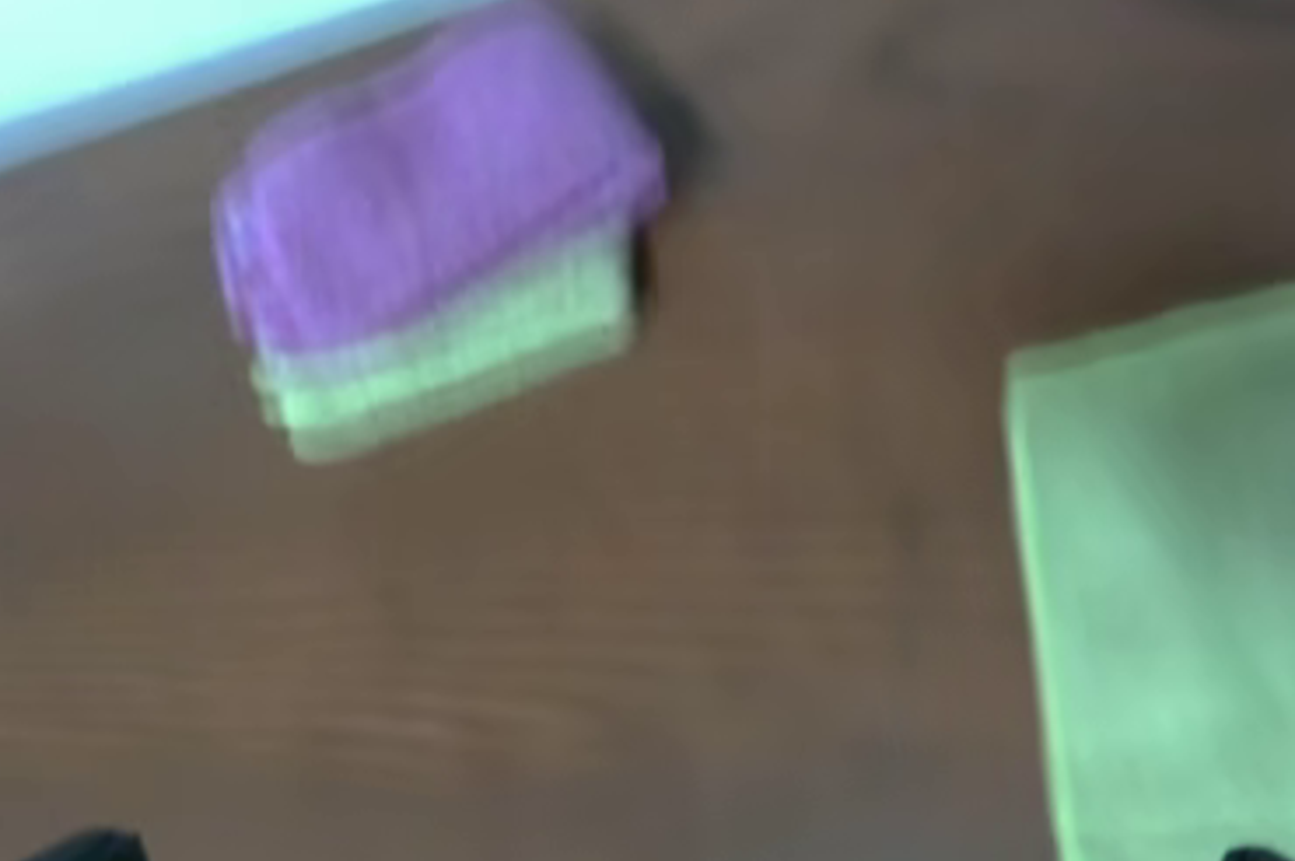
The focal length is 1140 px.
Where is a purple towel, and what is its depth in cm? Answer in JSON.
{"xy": [442, 166], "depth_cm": 39.9}
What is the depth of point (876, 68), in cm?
42.2
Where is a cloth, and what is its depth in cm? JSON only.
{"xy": [544, 320], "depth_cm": 42.8}
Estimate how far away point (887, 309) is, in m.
0.389
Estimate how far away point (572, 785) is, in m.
0.379
